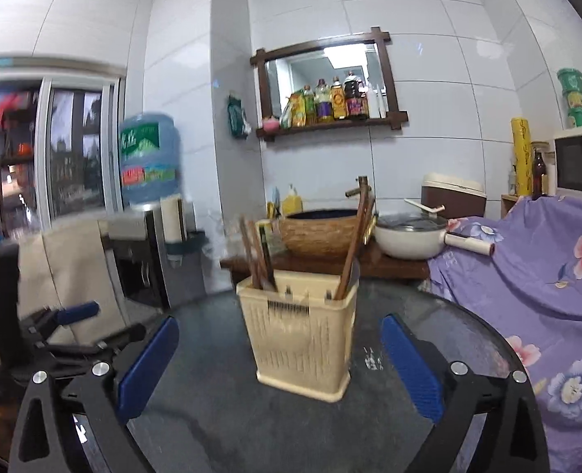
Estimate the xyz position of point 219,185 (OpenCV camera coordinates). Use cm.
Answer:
(-29.9, -21.6, 101.3)

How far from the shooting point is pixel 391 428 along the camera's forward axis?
22.1 centimetres

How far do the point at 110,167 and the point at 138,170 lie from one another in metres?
0.306

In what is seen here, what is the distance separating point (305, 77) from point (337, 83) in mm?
217

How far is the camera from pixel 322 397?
0.951 ft

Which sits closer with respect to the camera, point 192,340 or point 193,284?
point 192,340

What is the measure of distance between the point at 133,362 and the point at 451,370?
0.373 feet

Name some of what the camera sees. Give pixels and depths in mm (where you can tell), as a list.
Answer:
- round glass table (238, 428)
- cream plastic utensil holder (302, 338): 279 mm

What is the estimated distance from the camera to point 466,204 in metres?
0.818

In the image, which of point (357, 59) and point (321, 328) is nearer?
point (321, 328)

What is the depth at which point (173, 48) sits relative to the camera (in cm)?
93.6

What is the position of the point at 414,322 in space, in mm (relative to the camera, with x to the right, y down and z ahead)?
(252, 172, 449)

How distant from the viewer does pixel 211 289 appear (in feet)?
3.775

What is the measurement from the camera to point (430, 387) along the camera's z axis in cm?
6.6

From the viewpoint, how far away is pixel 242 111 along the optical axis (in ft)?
3.497

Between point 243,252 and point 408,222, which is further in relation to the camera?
point 243,252

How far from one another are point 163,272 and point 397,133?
121.8 centimetres

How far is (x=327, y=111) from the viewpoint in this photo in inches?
42.63
